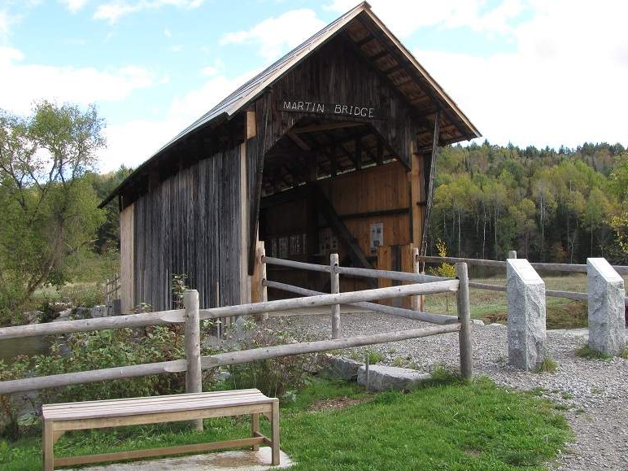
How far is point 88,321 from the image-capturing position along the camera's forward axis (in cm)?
469

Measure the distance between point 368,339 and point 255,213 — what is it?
180 inches

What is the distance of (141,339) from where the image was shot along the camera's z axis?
6700mm

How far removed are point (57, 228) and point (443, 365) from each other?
85.1ft

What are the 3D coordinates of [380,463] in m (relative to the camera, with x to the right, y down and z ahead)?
(0.42, 1.43, 3.99)

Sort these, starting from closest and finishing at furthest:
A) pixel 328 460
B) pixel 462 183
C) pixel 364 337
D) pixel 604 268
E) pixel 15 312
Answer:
pixel 328 460 < pixel 364 337 < pixel 604 268 < pixel 15 312 < pixel 462 183

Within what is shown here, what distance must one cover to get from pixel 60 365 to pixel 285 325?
3.48 m

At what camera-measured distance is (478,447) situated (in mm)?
4300

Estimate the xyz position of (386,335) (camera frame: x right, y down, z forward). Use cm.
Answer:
(69, 95, 601)

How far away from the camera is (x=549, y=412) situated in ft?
16.6

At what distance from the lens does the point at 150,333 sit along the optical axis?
263 inches

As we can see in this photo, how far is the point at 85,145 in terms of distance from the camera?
29.6m

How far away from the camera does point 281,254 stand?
17.9 meters

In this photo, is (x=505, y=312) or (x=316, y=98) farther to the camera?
(x=505, y=312)

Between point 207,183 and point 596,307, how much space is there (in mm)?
6974

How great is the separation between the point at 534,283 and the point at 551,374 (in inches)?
36.4

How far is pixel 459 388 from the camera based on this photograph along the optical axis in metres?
5.67

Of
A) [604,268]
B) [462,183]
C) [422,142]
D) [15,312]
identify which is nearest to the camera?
[604,268]

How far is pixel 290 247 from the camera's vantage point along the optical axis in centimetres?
1735

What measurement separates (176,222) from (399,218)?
14.8 feet

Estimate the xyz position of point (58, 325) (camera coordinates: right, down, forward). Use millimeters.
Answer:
(-1832, 649, 4585)

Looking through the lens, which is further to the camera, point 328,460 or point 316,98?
point 316,98

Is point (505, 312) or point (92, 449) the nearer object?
point (92, 449)
